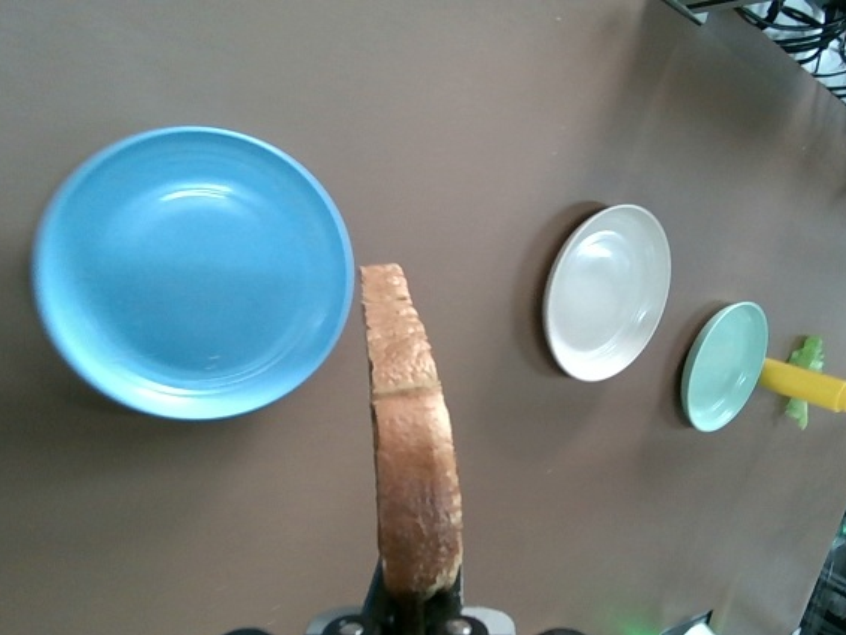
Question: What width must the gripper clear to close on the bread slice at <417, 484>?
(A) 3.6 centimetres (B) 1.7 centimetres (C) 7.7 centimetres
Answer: (B)

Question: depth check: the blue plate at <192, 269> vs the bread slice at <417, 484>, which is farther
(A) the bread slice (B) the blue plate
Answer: (B)

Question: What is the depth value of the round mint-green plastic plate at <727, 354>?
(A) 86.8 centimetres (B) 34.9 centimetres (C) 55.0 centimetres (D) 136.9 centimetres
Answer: (A)

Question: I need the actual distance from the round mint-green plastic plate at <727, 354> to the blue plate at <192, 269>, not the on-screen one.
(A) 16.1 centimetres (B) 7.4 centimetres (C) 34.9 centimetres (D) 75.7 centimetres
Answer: (D)

